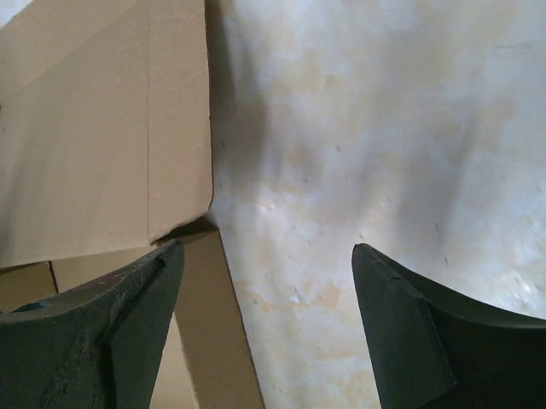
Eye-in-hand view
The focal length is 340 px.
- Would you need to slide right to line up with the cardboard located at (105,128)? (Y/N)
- N
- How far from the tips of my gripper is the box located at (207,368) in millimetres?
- 112 millimeters
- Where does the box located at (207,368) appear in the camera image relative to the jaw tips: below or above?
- below
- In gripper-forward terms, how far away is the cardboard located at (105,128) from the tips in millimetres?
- 117 millimeters
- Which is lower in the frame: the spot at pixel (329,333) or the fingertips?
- the spot at pixel (329,333)
